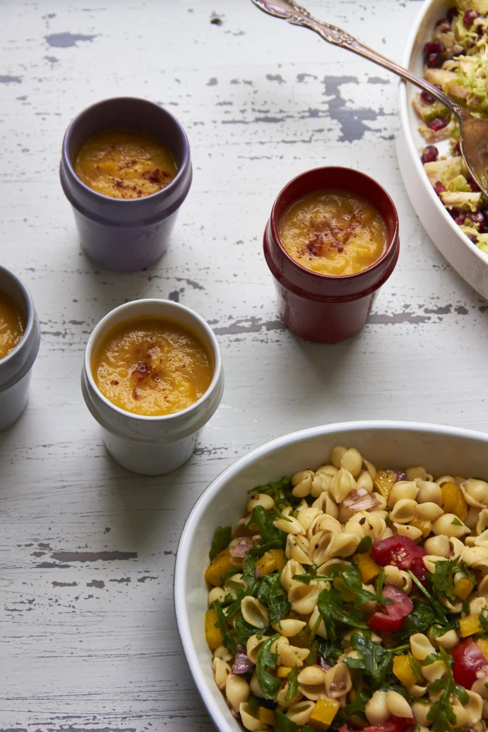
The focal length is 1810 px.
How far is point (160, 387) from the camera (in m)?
1.010
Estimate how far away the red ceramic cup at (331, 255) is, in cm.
105.3
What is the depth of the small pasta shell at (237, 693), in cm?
97.5
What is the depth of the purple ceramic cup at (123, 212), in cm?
106.1
